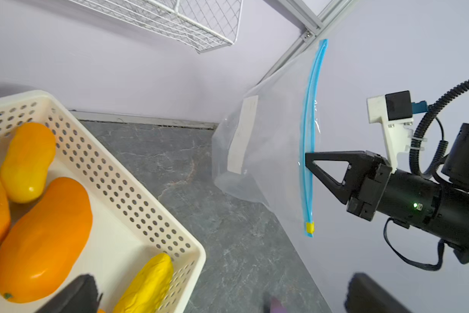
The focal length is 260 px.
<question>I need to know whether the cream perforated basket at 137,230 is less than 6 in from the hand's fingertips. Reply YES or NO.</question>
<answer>NO</answer>
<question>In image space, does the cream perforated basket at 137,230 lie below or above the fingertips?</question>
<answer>above</answer>
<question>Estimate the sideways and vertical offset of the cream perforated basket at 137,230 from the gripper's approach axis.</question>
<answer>left: 5.1 in, then down: 8.8 in</answer>
